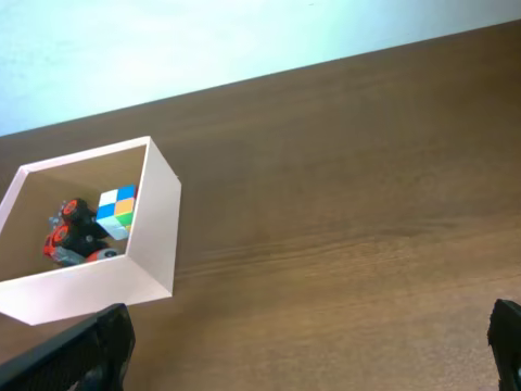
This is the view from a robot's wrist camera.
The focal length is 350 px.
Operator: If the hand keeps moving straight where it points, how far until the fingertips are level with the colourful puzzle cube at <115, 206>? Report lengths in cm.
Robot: About 34.5 centimetres.
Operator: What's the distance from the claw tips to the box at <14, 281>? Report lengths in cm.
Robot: About 39.7 centimetres.
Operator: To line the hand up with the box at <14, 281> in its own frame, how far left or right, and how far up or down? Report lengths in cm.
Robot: Left 29.5 centimetres and down 15.8 centimetres.
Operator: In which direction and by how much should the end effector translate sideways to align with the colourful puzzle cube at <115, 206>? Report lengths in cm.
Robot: Left 25.1 centimetres.
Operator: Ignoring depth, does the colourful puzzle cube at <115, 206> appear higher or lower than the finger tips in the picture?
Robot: Higher.
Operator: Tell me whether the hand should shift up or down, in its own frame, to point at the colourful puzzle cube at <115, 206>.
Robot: Down.
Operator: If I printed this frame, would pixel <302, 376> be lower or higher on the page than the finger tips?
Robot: Lower.
